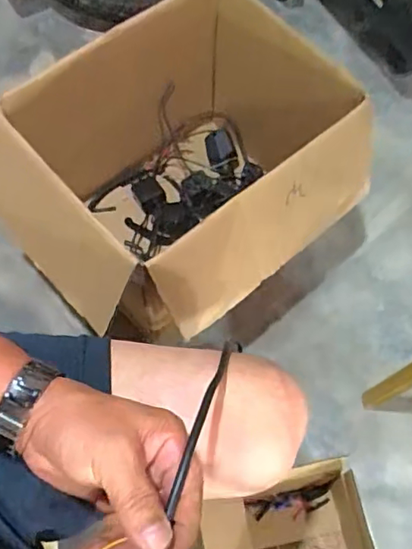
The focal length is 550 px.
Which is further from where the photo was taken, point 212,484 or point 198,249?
point 198,249

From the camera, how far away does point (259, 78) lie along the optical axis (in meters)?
0.93

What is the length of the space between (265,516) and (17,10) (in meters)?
1.10

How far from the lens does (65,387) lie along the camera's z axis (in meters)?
0.32

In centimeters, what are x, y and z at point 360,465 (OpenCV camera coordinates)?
(23.8, 30.0, 81.3)

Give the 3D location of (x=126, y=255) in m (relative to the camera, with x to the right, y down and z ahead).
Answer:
(-0.092, -0.018, 0.642)

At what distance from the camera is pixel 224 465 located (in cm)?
37.0

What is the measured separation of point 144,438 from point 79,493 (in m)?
0.07

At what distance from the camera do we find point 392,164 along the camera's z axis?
101.1 cm

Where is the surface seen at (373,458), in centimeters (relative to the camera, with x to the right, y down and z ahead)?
(25.9, 28.7, 81.2)

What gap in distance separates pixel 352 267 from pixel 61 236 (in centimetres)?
46.3

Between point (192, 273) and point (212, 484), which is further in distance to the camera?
point (192, 273)

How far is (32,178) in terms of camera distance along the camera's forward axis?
0.69 m

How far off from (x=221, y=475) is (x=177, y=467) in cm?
6.6

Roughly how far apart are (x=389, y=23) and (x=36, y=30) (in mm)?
722

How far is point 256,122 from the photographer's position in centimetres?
99.8

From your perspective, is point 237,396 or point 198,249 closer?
point 237,396

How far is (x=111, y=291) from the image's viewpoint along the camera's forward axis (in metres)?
0.69

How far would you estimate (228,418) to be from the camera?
0.38 meters

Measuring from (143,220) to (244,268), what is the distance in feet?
1.19

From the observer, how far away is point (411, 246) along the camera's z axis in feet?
3.08
